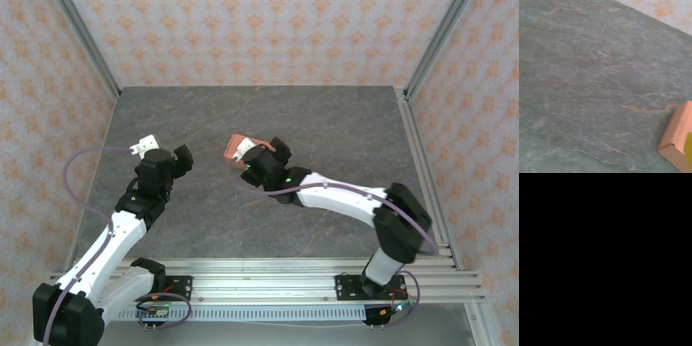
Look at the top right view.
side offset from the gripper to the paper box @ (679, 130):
Right: 12.9cm.
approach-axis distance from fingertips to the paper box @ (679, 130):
15.2cm.
